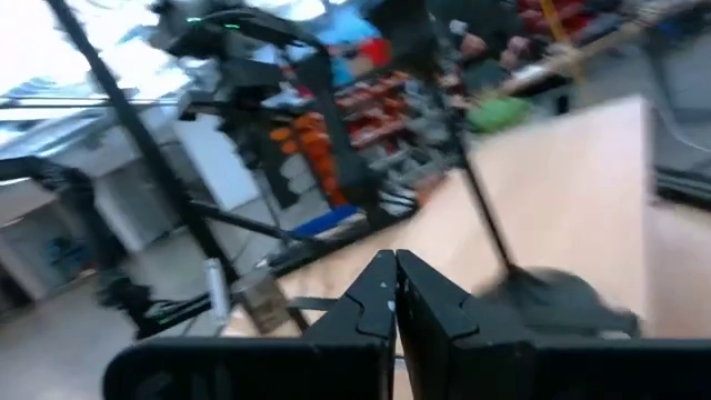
Say which is more distant from the camera: pixel (156, 241) or pixel (498, 203).
=> pixel (156, 241)
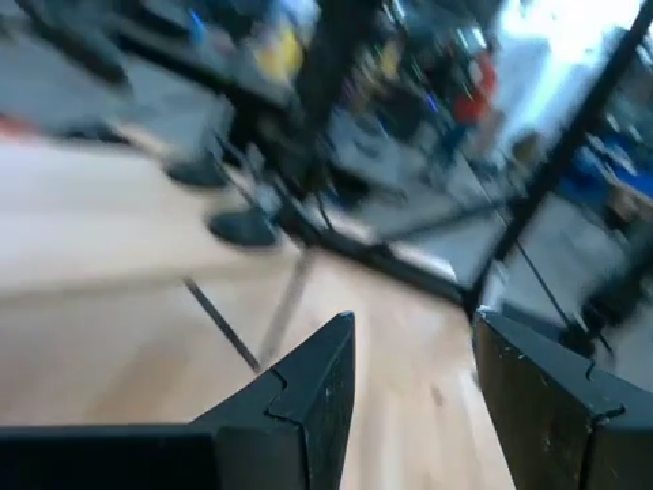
Say which is more distant from the camera: pixel (572, 36) or pixel (257, 266).
=> pixel (572, 36)
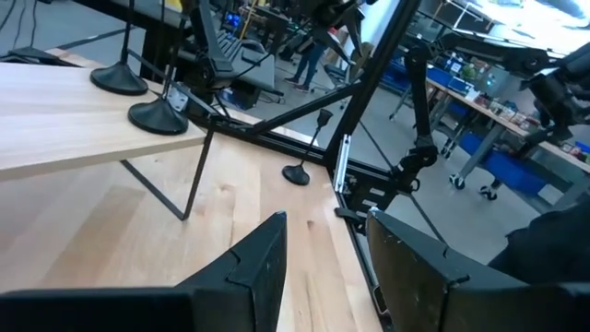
Say which is more distant from the camera: pixel (211, 242) or pixel (127, 271).
=> pixel (211, 242)
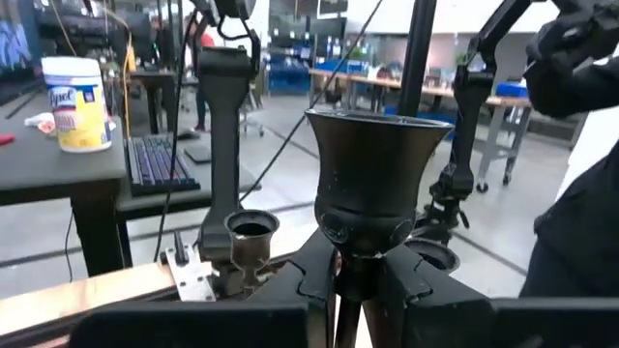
Say which is more distant from the camera: pixel (136, 240) or pixel (158, 110).
=> pixel (158, 110)
